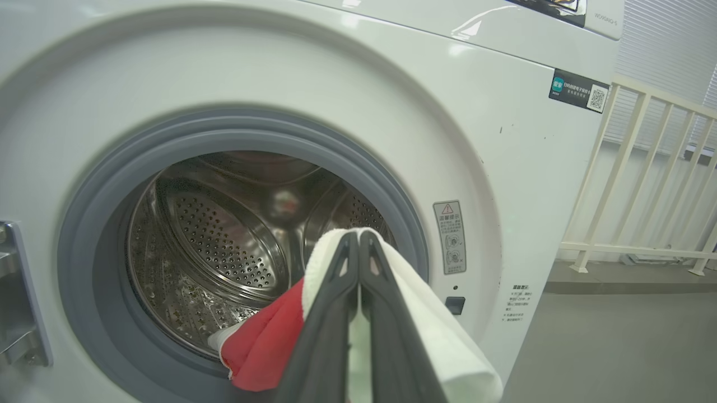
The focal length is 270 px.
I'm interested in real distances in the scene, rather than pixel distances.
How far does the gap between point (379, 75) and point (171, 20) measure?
5.82 inches

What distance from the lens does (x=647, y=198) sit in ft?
4.328

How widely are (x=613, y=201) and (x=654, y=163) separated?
10.62 inches

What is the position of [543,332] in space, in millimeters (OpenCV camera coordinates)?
(733, 476, 1055)

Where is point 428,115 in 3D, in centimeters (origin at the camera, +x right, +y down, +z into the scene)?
(5.8, -8.2, 22.4)

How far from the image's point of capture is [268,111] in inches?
8.39

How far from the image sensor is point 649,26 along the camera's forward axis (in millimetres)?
1127

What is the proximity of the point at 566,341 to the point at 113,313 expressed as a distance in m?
1.383

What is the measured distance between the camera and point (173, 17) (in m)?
0.176

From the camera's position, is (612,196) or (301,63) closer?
(301,63)

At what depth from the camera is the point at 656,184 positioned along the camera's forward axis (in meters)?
1.299

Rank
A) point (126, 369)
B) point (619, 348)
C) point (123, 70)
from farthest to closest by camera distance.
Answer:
point (619, 348), point (126, 369), point (123, 70)

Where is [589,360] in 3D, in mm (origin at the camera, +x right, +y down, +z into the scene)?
(864, 553, 971)

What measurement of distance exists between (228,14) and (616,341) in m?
1.644

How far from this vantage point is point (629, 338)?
3.704 feet

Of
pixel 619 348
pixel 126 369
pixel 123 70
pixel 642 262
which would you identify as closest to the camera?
pixel 123 70

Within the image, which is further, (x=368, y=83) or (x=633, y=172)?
(x=633, y=172)

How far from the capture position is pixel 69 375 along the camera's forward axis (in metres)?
0.253

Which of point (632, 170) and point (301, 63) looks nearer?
point (301, 63)

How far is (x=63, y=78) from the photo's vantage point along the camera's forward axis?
183mm

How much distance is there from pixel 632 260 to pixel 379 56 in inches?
77.45

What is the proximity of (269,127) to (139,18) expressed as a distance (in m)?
0.109

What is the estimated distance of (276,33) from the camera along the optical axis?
18.9 centimetres
